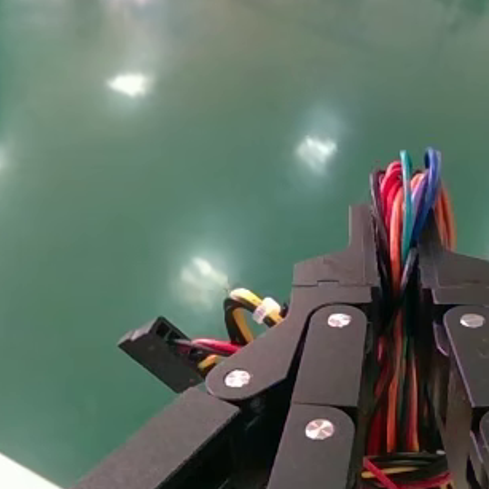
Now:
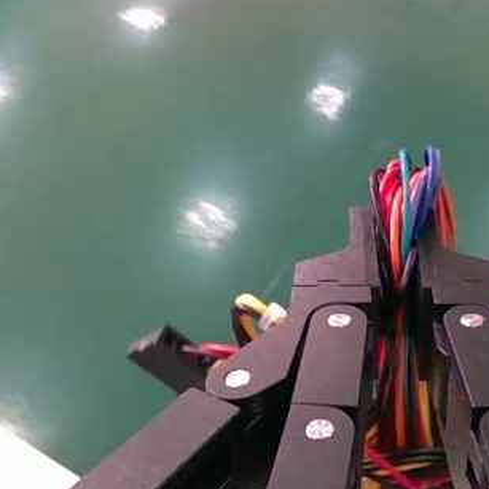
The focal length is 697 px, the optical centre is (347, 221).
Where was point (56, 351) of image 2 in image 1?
[61, 408]
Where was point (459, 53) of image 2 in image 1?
[438, 99]
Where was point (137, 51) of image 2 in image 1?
[126, 116]
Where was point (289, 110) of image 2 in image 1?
[275, 165]
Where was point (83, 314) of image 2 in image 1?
[86, 371]
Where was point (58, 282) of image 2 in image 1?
[60, 341]
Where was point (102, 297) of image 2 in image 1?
[104, 353]
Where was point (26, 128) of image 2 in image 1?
[23, 195]
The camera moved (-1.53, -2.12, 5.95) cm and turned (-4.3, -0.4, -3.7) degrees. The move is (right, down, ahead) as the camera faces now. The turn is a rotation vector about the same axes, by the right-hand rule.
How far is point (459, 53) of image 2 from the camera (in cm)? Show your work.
Match in image 1: (438, 99)
Lens distortion: small
Without the rotation = (438, 99) rotated by (4.3, 0.4, 3.7) degrees = (454, 51)
Shift in x = 454 - 459 = -5 px, too small to triangulate
Depth by eye ≈ 267.6 cm
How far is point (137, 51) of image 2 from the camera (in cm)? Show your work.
Match in image 1: (126, 116)
Lens distortion: small
Without the rotation = (126, 116) rotated by (4.3, 0.4, 3.7) degrees = (137, 48)
Shift in y = 48 - 51 = -3 px, too small to triangulate
Depth by eye ≈ 218.4 cm
